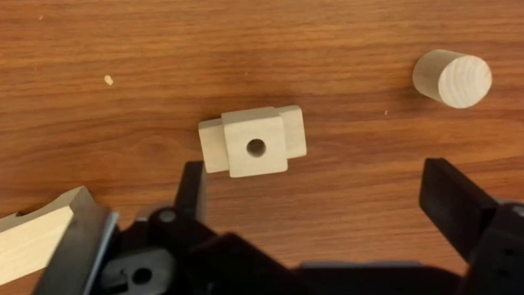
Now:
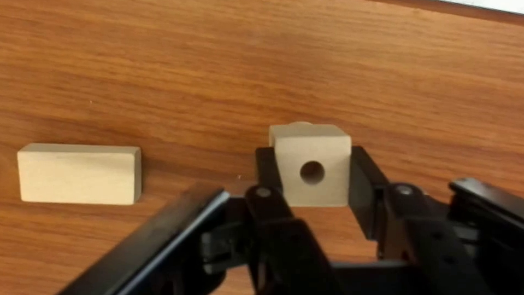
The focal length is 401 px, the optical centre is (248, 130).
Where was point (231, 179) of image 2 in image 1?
[381, 116]
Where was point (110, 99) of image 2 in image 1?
[263, 68]
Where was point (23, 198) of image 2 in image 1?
[207, 170]
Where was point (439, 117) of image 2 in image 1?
out of view
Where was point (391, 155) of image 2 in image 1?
[517, 64]
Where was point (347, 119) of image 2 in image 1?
[475, 38]
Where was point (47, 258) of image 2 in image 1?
[226, 222]
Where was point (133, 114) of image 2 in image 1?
[285, 77]
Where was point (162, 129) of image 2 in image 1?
[312, 85]
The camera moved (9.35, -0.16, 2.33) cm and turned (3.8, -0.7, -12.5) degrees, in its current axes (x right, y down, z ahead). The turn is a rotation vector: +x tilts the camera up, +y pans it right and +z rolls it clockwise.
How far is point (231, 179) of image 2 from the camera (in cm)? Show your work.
Match in image 1: (381, 116)
Lens distortion: small
Without the rotation = (381, 116) rotated by (-3.8, 0.7, 12.5) degrees = (384, 172)
Disparity in x = 384 - 231 = 153 px
Pixels from centre = 384 - 248 = 136 px
Depth = (focal length * move right - pixels from centre * move ahead) / disparity = (401 * 9.35 - 136 * 2.33) / 153 = (3749.35 - 316.88) / 153 = 3432.47 / 153 = 22.4 cm
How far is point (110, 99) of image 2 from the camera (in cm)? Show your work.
Match in image 1: (263, 68)
Lens distortion: small
Without the rotation = (263, 68) rotated by (-3.8, 0.7, 12.5) degrees = (278, 100)
Disparity in x = 278 - 110 = 168 px
Pixels from centre = 278 - 248 = 30 px
Depth = (focal length * move right - pixels from centre * move ahead) / disparity = (401 * 9.35 - 30 * 2.33) / 168 = (3749.35 - 69.9) / 168 = 3679.45 / 168 = 21.9 cm
